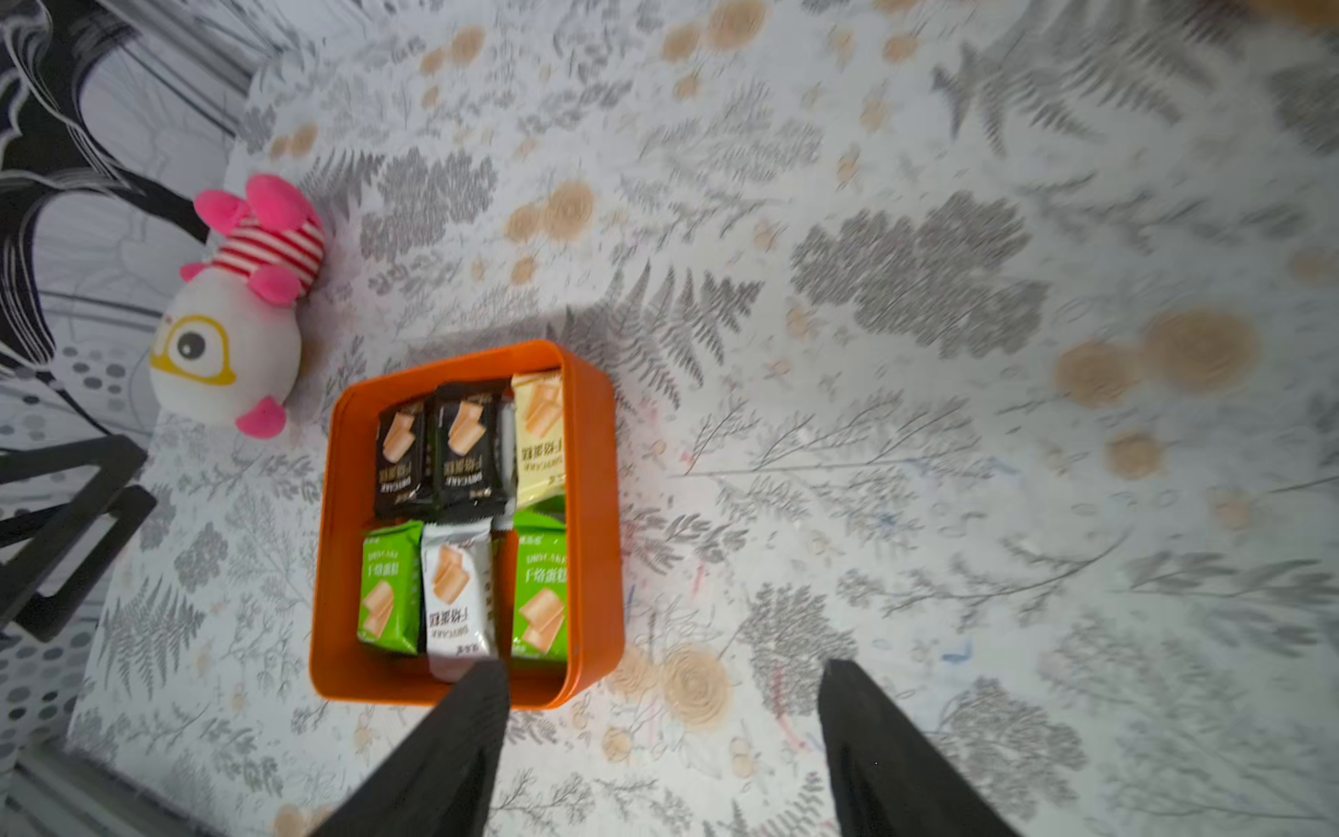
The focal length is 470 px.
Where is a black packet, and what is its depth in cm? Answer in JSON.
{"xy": [402, 455], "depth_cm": 32.3}
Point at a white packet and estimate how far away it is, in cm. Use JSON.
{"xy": [457, 545], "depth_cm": 29.2}
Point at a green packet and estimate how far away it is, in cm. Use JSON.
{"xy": [392, 585], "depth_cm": 30.3}
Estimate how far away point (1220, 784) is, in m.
0.19
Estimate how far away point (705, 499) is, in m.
0.28
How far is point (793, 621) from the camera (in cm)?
25.1
